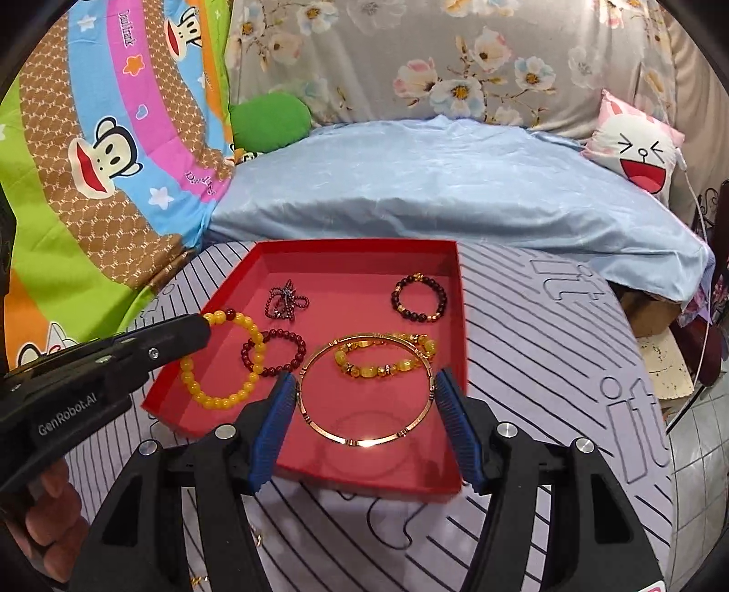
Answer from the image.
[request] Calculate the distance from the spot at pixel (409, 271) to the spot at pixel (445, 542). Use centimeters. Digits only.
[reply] 26.8
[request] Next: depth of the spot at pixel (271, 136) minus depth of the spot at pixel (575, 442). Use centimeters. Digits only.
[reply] 81.9
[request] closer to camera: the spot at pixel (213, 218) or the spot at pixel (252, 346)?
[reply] spot at pixel (252, 346)
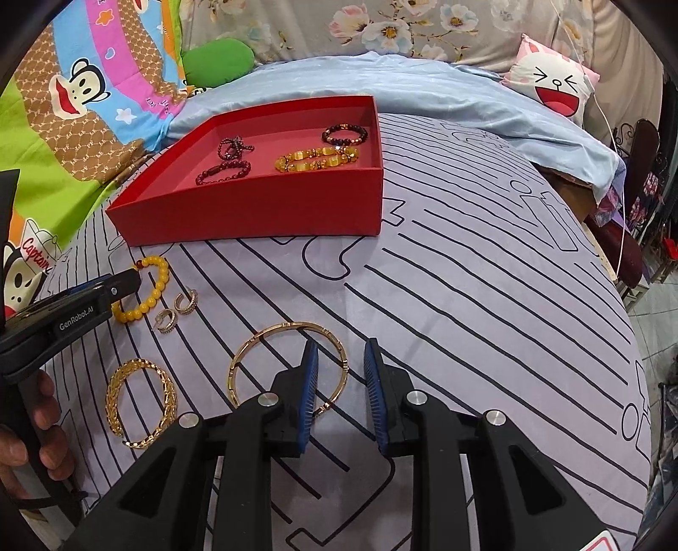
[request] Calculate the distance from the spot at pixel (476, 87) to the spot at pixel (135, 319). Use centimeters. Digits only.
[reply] 87.4
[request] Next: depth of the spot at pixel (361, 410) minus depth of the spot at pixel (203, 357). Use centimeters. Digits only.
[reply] -2.1
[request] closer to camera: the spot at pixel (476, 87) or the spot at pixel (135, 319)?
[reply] spot at pixel (135, 319)
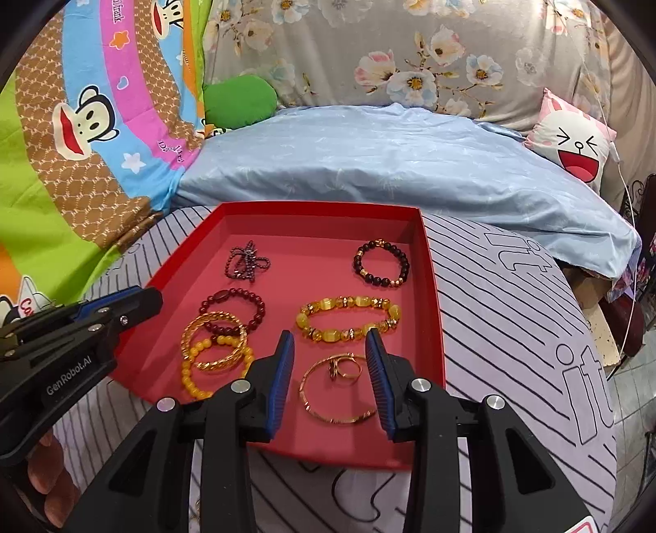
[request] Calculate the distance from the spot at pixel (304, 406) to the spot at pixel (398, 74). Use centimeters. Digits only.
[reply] 117.9
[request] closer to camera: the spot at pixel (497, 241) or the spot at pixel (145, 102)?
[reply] spot at pixel (497, 241)
